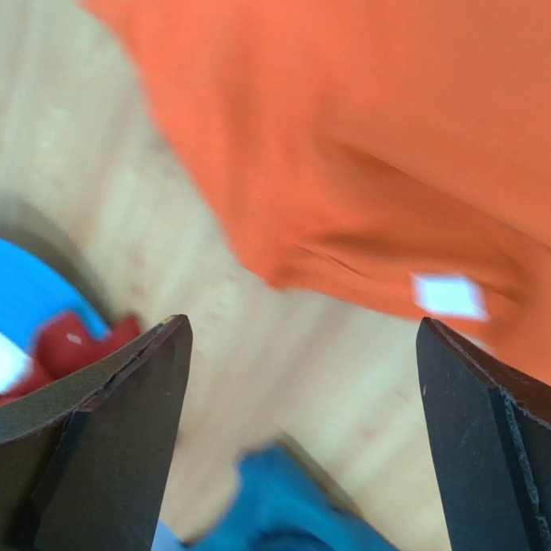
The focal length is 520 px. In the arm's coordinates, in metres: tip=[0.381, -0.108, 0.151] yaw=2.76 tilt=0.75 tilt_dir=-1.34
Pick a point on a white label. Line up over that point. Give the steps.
White label: at (450, 297)
Spot straight below the gripper: (436, 239)
Error right in the picture ≈ 0.009 m
Error up in the picture ≈ -0.031 m
Picture right, in the arm's axes = (cos(yaw), sin(yaw)) = (cos(2.76), sin(2.76)) = (-0.928, 0.372)
Picture up, in the arm's axes = (-sin(yaw), cos(yaw)) = (-0.372, -0.928)
Move = error right × picture right + error up × picture up = 0.009 × (-0.928, 0.372) + (-0.031) × (-0.372, -0.928) = (0.003, 0.032) m
New position = tip + move = (0.381, -0.108) + (0.003, 0.032) = (0.384, -0.076) m
Length of the move = √(0.003² + 0.032²) = 0.032 m
Lined up before moving (within 0.02 m)? 0.032 ≥ 0.02, so no
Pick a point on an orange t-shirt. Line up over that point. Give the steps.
Orange t-shirt: at (528, 133)
Spot straight below the gripper: (436, 239)
Error right in the picture ≈ 0.038 m
Error up in the picture ≈ 0.053 m
Picture right, in the arm's axes = (cos(yaw), sin(yaw)) = (cos(2.76), sin(2.76)) = (-0.928, 0.372)
Picture up, in the arm's axes = (-sin(yaw), cos(yaw)) = (-0.372, -0.928)
Move = error right × picture right + error up × picture up = 0.038 × (-0.928, 0.372) + 0.053 × (-0.372, -0.928) = (-0.055, -0.035) m
New position = tip + move = (0.381, -0.108) + (-0.055, -0.035) = (0.326, -0.143) m
Length of the move = √((-0.055)² + (-0.035)²) = 0.065 m
Lined up before moving (within 0.02 m)? 0.065 ≥ 0.02, so no
